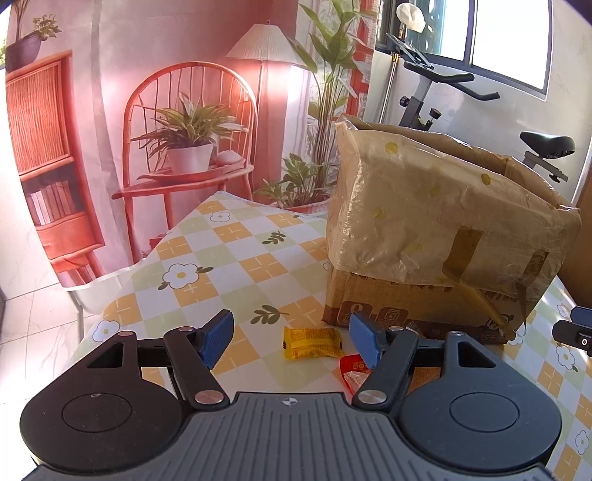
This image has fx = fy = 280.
Which object lies further away from the lens, the yellow packet or the checked tablecloth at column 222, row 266?
Answer: checked tablecloth
How long is the yellow packet at its longest point? Give it in cm. Digits only.
Answer: 6.9
What depth does the camera see the cardboard box at? Give it in cm. Digits only.
Answer: 22.0
